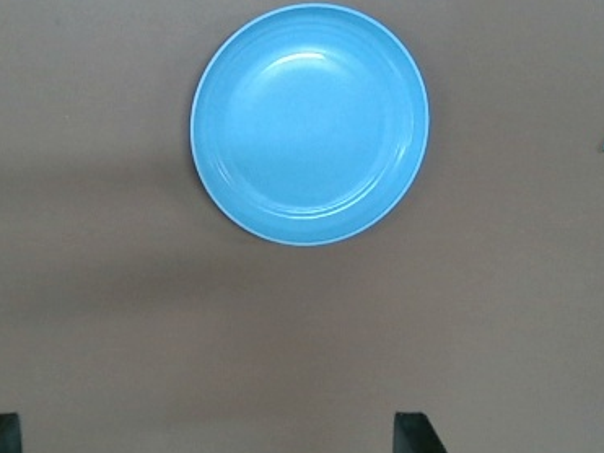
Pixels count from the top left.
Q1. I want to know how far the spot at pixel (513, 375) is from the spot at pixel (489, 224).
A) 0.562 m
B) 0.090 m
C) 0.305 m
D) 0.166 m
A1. D

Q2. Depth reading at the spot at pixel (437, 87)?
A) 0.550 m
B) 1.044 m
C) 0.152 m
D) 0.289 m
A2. A

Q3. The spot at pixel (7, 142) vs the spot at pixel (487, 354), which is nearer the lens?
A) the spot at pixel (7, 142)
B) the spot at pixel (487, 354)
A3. A

